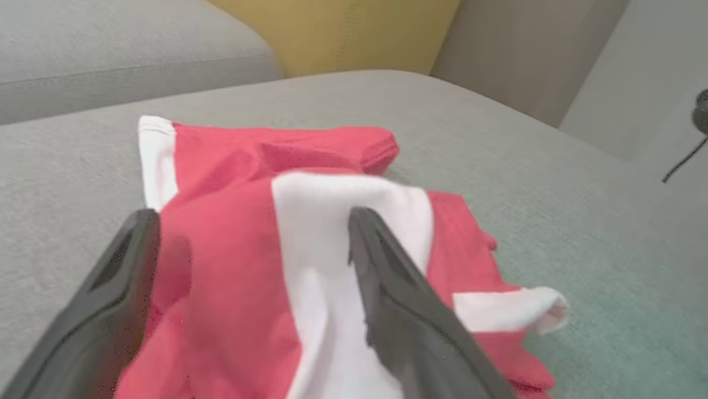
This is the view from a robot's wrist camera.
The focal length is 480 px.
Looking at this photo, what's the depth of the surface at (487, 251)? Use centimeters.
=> 24.8 centimeters.
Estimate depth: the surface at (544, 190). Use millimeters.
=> 386 millimeters.
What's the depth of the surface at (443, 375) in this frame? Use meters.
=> 0.075 meters.
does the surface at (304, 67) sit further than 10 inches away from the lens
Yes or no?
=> Yes.
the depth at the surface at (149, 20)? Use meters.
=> 0.526 meters.
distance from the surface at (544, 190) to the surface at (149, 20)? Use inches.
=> 17.8 inches.
